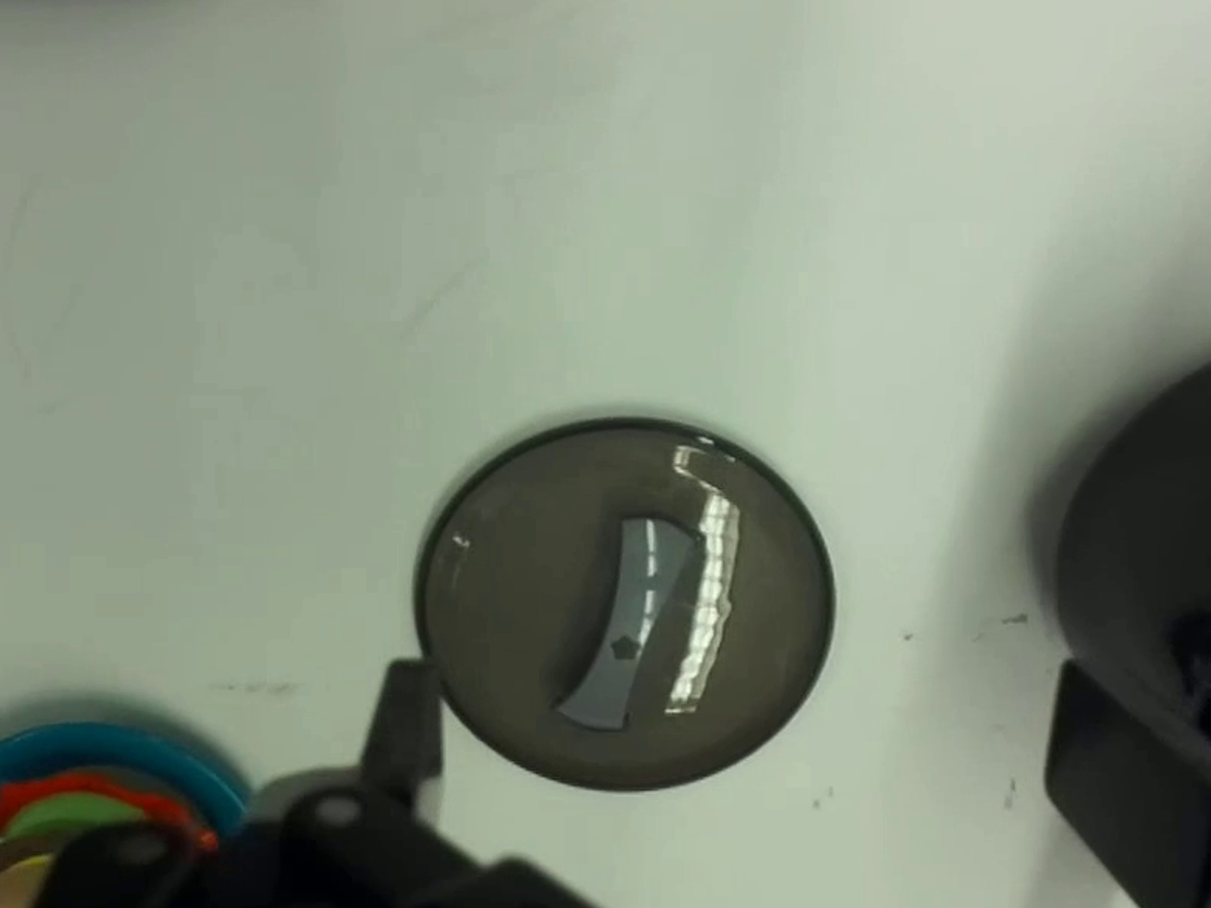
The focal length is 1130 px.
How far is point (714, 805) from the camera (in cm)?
33.9
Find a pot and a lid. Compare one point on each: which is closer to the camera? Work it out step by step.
Pot: pixel (1210, 510), depth: about 22.7 cm
Lid: pixel (515, 618), depth: about 31.5 cm
Compare the depths: 22.7 < 31.5
Answer: pot
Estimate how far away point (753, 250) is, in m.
0.270
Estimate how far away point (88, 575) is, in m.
0.316
